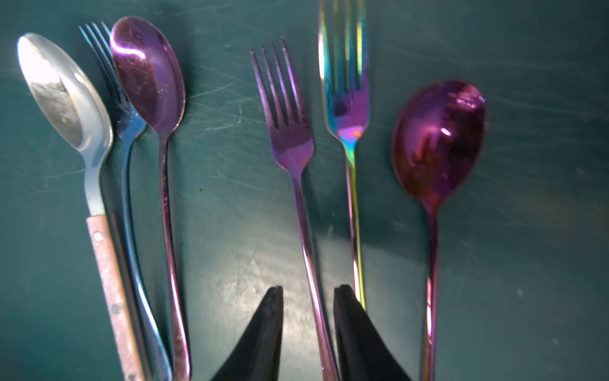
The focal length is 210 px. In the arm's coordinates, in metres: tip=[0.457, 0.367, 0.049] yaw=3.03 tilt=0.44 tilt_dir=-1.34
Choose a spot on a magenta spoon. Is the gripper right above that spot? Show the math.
Magenta spoon: at (438, 142)
Going straight down, the gripper lands at: (320, 274)
Offset right in the picture ≈ 0.052 m
Offset up in the picture ≈ 0.069 m
Picture right, in the arm's axes = (cos(yaw), sin(yaw)) = (cos(3.03), sin(3.03)) = (-0.994, 0.111)
Picture up, in the arm's axes = (-sin(yaw), cos(yaw)) = (-0.111, -0.994)
Move = offset right × picture right + offset up × picture up = 0.052 × (-0.994, 0.111) + 0.069 × (-0.111, -0.994) = (-0.059, -0.063) m
Target = tip + move = (0.457, 0.367) + (-0.059, -0.063) = (0.398, 0.304) m
Distance to move = √((-0.059)² + (-0.063)²) = 0.086 m
Lined up (within 0.02 m)? 0.086 ≥ 0.02, so no
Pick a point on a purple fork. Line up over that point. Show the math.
Purple fork: at (291, 139)
Going straight down, the gripper lands at: (320, 274)
Offset right in the picture ≈ -0.017 m
Offset up in the picture ≈ 0.074 m
Picture right, in the arm's axes = (cos(yaw), sin(yaw)) = (cos(3.03), sin(3.03)) = (-0.994, 0.111)
Picture up, in the arm's axes = (-sin(yaw), cos(yaw)) = (-0.111, -0.994)
Move = offset right × picture right + offset up × picture up = -0.017 × (-0.994, 0.111) + 0.074 × (-0.111, -0.994) = (0.009, -0.075) m
Target = tip + move = (0.457, 0.367) + (0.009, -0.075) = (0.466, 0.292) m
Distance to move = √(0.009² + (-0.075)²) = 0.076 m
Lined up to begin with (within 0.02 m)? 0.076 ≥ 0.02, so no
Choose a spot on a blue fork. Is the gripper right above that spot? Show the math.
Blue fork: at (127, 122)
Going straight down, the gripper lands at: (320, 274)
Offset right in the picture ≈ -0.120 m
Offset up in the picture ≈ 0.084 m
Picture right, in the arm's axes = (cos(yaw), sin(yaw)) = (cos(3.03), sin(3.03)) = (-0.994, 0.111)
Picture up, in the arm's axes = (-sin(yaw), cos(yaw)) = (-0.111, -0.994)
Move = offset right × picture right + offset up × picture up = -0.120 × (-0.994, 0.111) + 0.084 × (-0.111, -0.994) = (0.110, -0.097) m
Target = tip + move = (0.457, 0.367) + (0.110, -0.097) = (0.567, 0.270) m
Distance to move = √(0.110² + (-0.097)²) = 0.147 m
Lined up (within 0.02 m)? 0.147 ≥ 0.02, so no
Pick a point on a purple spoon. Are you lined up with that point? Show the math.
Purple spoon: at (148, 76)
Going straight down, the gripper lands at: (320, 274)
Offset right in the picture ≈ -0.090 m
Offset up in the picture ≈ 0.102 m
Picture right, in the arm's axes = (cos(yaw), sin(yaw)) = (cos(3.03), sin(3.03)) = (-0.994, 0.111)
Picture up, in the arm's axes = (-sin(yaw), cos(yaw)) = (-0.111, -0.994)
Move = offset right × picture right + offset up × picture up = -0.090 × (-0.994, 0.111) + 0.102 × (-0.111, -0.994) = (0.078, -0.111) m
Target = tip + move = (0.457, 0.367) + (0.078, -0.111) = (0.535, 0.256) m
Distance to move = √(0.078² + (-0.111)²) = 0.136 m
Lined up (within 0.02 m)? 0.136 ≥ 0.02, so no
